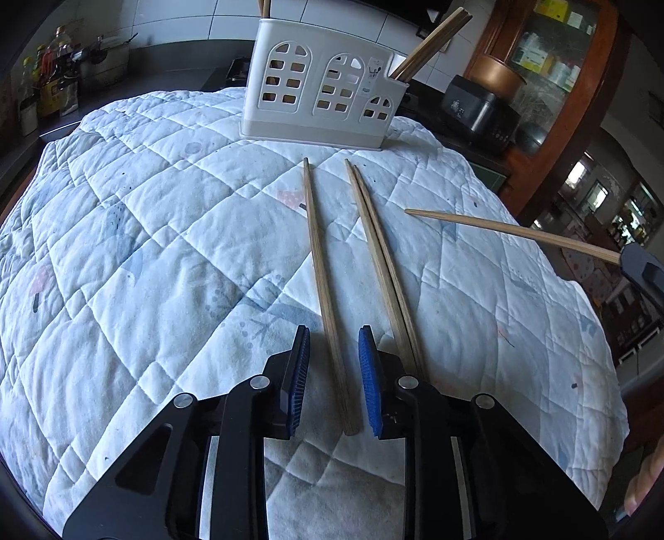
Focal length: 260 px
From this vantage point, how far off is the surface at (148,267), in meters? 0.124 meters
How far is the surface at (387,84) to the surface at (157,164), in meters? 0.268 meters
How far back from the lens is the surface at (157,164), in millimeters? 185 millimeters
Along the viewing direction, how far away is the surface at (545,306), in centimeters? 22.5 centimeters
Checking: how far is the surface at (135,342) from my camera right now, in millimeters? 96 millimeters
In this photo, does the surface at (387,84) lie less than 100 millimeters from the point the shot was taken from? nope
